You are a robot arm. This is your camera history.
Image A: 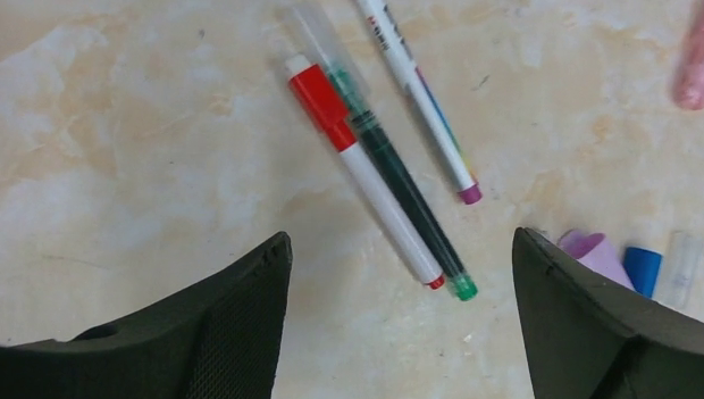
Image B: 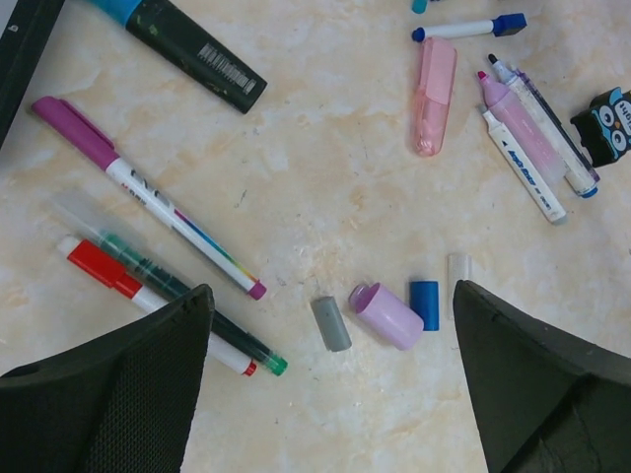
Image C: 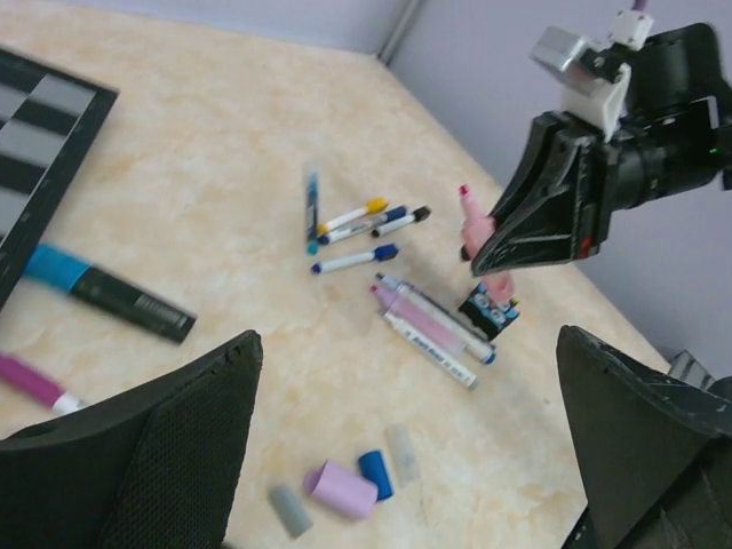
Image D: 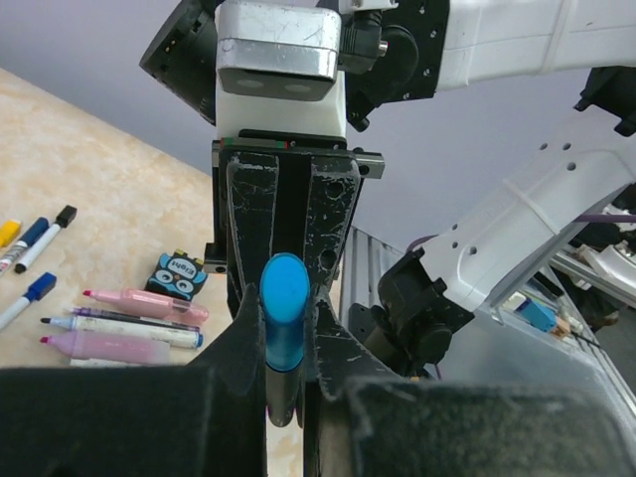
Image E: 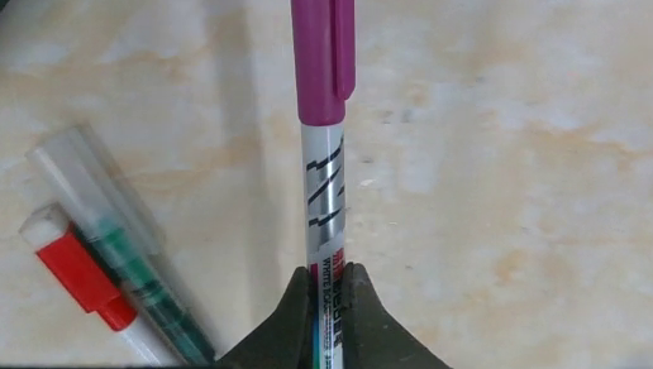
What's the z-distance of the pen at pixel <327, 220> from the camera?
130 millimetres.
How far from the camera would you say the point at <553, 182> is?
202 millimetres.
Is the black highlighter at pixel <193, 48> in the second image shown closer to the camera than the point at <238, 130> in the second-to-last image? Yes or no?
No.
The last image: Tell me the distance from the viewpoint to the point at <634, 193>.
214 millimetres.
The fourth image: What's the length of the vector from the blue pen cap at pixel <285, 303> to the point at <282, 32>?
90 millimetres.
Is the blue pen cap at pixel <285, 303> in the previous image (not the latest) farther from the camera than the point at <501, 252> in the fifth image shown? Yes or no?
No.
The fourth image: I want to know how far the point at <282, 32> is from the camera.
143 millimetres.
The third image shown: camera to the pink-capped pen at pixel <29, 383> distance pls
282 millimetres.
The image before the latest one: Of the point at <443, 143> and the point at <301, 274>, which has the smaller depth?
The point at <301, 274>.
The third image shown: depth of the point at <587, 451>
117 millimetres.
